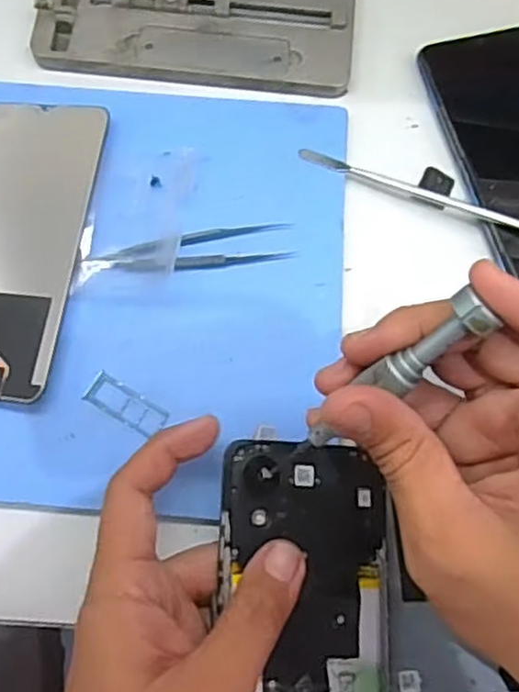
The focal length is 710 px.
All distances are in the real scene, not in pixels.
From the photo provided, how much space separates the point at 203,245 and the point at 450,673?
219 millimetres

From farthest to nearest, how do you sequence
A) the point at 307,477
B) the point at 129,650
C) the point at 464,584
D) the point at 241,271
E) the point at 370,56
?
the point at 370,56 > the point at 241,271 > the point at 307,477 > the point at 129,650 > the point at 464,584

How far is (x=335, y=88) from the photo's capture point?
0.384m

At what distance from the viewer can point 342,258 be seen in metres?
0.362

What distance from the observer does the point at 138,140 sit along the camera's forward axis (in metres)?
0.365

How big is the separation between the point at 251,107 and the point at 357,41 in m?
0.077

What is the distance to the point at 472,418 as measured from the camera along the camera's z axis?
26.6 cm

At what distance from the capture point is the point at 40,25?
37.8cm

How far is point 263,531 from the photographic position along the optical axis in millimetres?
303

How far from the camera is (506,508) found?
0.762 ft

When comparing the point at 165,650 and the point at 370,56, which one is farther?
the point at 370,56

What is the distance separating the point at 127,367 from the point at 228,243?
7.9 cm

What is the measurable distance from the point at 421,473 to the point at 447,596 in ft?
0.122

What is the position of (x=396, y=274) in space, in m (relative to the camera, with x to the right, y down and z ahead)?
(0.070, -0.037, 0.366)

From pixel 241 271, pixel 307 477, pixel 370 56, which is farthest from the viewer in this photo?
pixel 370 56

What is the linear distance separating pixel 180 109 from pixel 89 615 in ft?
0.821

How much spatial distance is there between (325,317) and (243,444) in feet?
0.264

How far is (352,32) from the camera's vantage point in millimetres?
391

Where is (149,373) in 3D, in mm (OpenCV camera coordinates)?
(-53, 13, 339)

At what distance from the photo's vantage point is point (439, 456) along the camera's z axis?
0.243 metres

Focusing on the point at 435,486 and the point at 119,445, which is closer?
the point at 435,486

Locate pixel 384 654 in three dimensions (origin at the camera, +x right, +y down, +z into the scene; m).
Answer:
(0.051, 0.125, 0.307)

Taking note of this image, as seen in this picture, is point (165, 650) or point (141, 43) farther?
point (141, 43)
